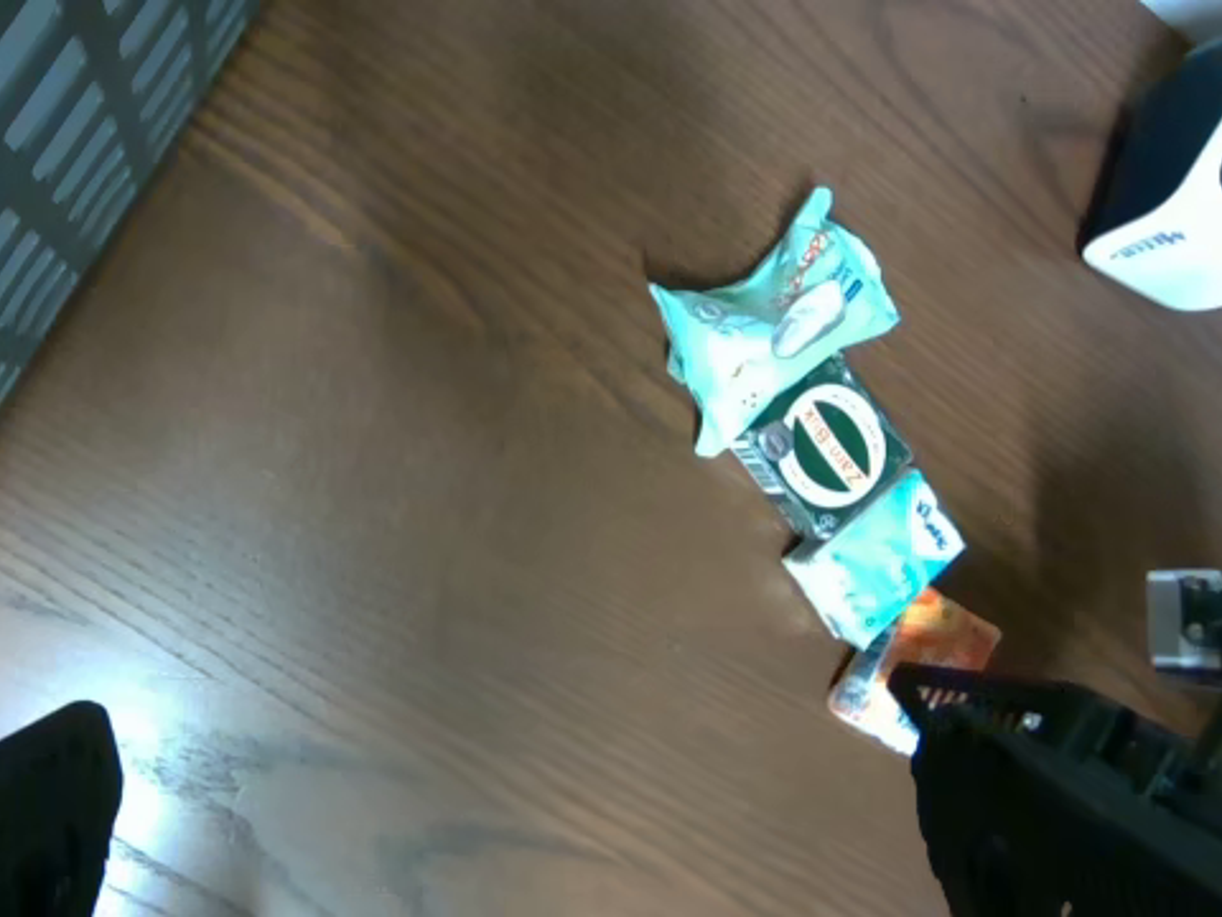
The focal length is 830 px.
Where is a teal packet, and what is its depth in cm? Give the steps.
Location: (754, 329)
Edge pixels: (673, 376), (875, 257)
Apparent size = sqrt((875 - 673)^2 + (376 - 257)^2) = 234 px
Actual size: about 10.7 cm
Distance = focal length * actual size / apparent size = 830 * 10.7 / 234 = 38.0 cm
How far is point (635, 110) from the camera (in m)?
0.379
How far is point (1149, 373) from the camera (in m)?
0.451
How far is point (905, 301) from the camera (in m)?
0.413
